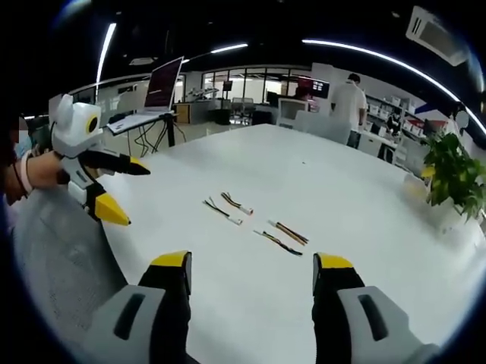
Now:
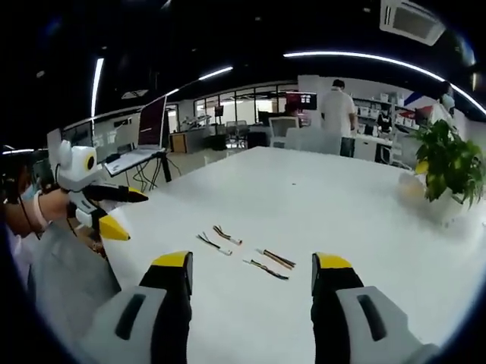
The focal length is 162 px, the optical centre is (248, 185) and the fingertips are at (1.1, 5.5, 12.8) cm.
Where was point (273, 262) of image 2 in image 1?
[286, 235]
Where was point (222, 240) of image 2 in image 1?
[232, 207]
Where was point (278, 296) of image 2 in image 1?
[289, 271]
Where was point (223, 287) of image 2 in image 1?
[232, 258]
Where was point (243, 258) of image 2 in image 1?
[254, 229]
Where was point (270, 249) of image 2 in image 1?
[283, 223]
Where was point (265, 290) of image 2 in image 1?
[276, 263]
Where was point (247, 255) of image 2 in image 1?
[259, 226]
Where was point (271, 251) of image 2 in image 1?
[284, 224]
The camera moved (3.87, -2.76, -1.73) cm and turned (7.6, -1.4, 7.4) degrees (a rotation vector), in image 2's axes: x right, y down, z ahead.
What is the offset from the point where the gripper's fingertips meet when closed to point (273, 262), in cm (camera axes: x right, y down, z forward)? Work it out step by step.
In image 1: (286, 235)
Lens distortion: small
Corrected for the turn = (286, 235) rotated by (-7.6, 1.4, -7.4) degrees = (300, 254)
Parallax in x = 300 - 273 = 27 px
Pixels from centre = 300 - 248 = 52 px
Depth = (focal length × move right - pixels from centre × move ahead) / parallax = (162 × 3.87 - 52 × (-1.73)) / 27 = (626.94 - (-89.96)) / 27 = 716.9 / 27 = 26.6 cm
Right of the camera ≈ 4.6 cm
Down from the camera ≈ 13.8 cm
From the fingertips = (right, down, depth) - fingertips = (4.6, 13.8, 26.6) - (1.1, 5.5, 12.8) = (3.5, 8.3, 13.8) cm
Between the fingers? no
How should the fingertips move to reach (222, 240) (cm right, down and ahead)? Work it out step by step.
In image 1: (232, 207)
Lens distortion: small
Corrected for the turn = (232, 207) rotated by (-7.6, 1.4, -7.4) degrees = (240, 231)
Parallax in x = 240 - 222 = 18 px
Pixels from centre = 240 - 248 = -8 px
Depth = (focal length × move right - pixels from centre × move ahead) / parallax = (162 × 3.87 - (-8) × (-1.73)) / 18 = (626.94 - 13.84) / 18 = 613.1 / 18 = 34.1 cm
Right of the camera ≈ -5.6 cm
Down from the camera ≈ 12.1 cm
From the fingertips = (right, down, depth) - fingertips = (-5.6, 12.1, 34.1) - (1.1, 5.5, 12.8) = (-6.7, 6.6, 21.3) cm
Between the fingers? no
